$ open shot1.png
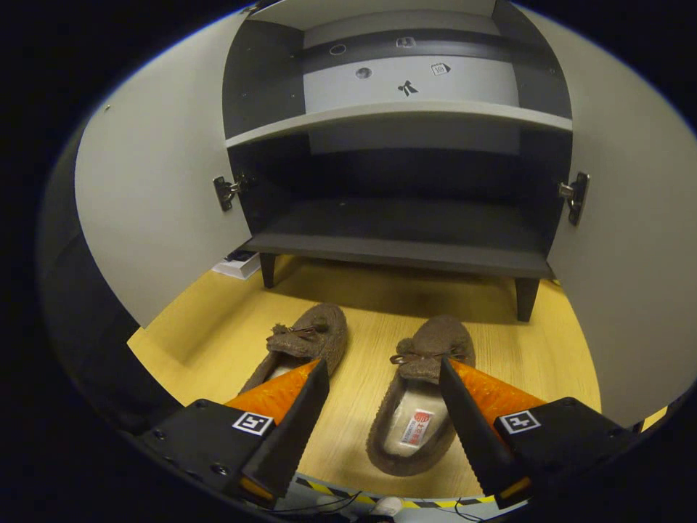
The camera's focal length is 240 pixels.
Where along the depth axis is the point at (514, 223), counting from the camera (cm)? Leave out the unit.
30.9
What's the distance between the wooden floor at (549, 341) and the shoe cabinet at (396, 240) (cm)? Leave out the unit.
28.7
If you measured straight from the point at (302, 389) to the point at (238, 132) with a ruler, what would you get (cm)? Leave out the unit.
42.1
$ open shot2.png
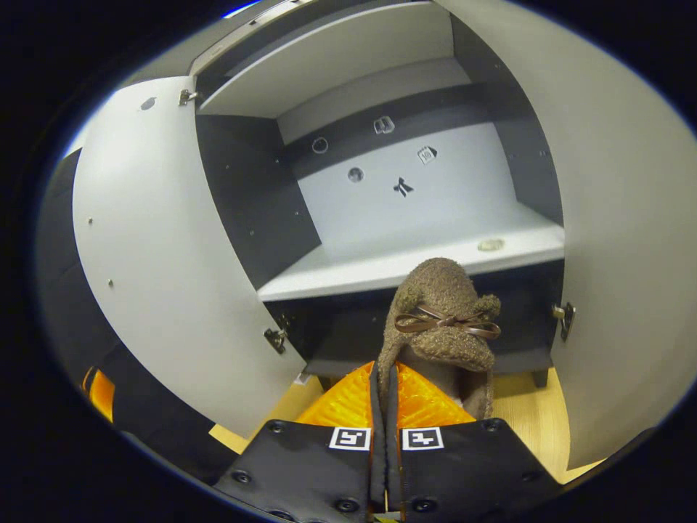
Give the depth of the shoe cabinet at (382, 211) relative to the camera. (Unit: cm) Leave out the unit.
53.2
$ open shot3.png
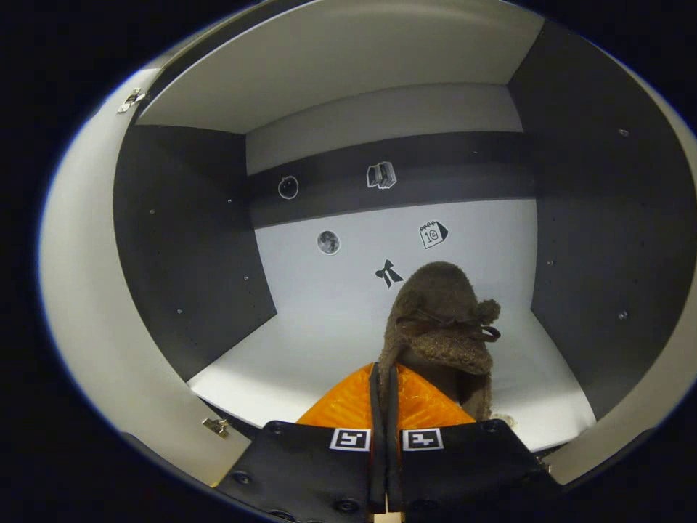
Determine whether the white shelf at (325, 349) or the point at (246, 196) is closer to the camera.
white shelf at (325, 349)
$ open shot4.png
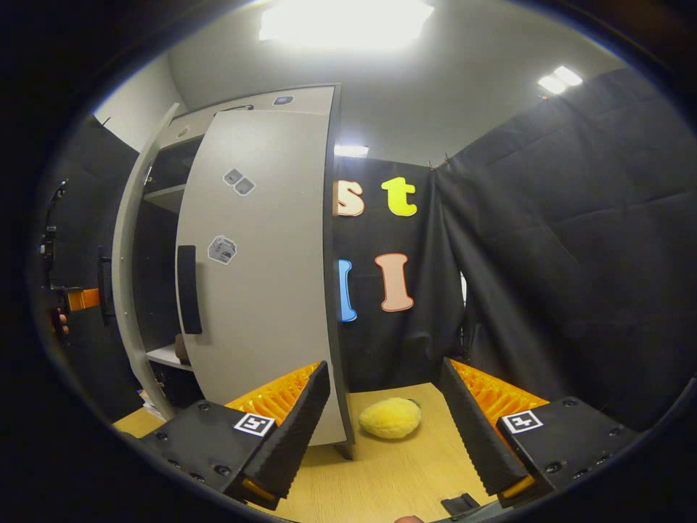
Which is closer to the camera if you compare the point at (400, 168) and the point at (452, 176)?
point at (452, 176)
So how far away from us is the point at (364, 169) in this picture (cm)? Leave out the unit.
124.1
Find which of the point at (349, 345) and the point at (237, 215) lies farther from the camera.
point at (349, 345)
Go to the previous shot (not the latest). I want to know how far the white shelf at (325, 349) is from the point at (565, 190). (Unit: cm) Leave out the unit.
40.2
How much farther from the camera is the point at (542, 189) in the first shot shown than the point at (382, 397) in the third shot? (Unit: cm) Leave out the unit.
13.1
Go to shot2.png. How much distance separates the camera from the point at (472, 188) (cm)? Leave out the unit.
42.7
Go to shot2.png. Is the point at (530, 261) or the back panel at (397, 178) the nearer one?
point at (530, 261)
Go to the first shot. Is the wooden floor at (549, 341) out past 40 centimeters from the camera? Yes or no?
No
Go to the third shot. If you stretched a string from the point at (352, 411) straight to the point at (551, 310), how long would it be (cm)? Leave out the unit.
30.1
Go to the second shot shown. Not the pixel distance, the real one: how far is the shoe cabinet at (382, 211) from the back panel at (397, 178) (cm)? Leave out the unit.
9.4
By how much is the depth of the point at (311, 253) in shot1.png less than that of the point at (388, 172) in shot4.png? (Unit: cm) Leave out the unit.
94.7
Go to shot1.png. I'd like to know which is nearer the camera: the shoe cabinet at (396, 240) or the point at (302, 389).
point at (302, 389)
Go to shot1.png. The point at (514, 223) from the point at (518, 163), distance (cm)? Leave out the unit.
18.6
